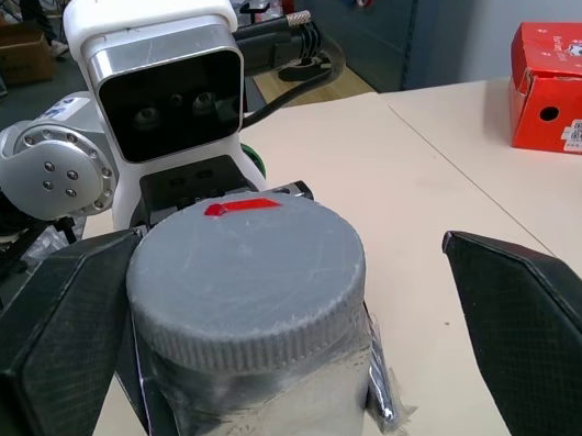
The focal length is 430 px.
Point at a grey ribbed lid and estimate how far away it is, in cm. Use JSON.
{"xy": [238, 292], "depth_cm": 7.1}
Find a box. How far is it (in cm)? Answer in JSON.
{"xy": [568, 65], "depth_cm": 45.0}
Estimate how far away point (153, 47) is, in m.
0.110
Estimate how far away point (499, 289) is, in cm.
7.8
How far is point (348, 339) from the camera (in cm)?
7.6
